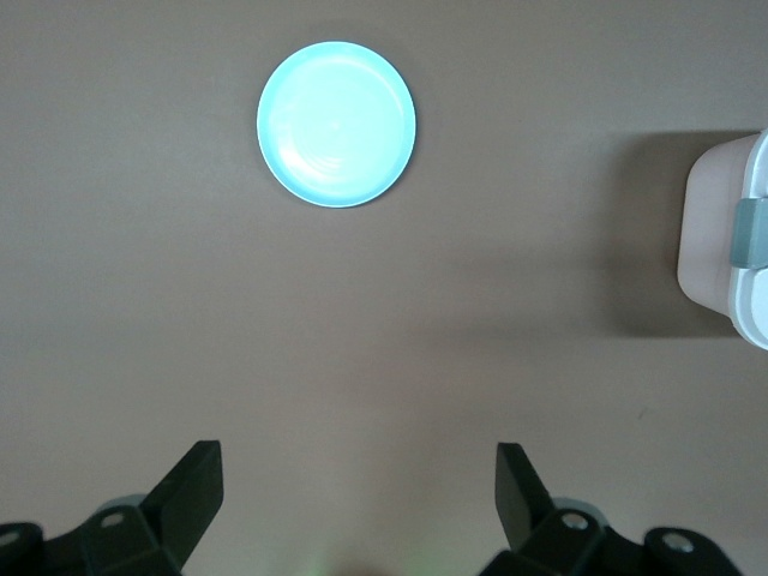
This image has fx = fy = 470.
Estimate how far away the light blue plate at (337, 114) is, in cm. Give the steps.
Physical span ≈ 18.5 cm
Edge pixels: (336, 42), (336, 207)
Span in the image = 207 - 42 = 165 px
Depth = focal length * physical span / span in the image = 470 * 18.5 / 165 = 52.7 cm
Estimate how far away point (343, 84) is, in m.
0.541
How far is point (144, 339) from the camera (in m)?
0.608
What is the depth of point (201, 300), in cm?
59.8
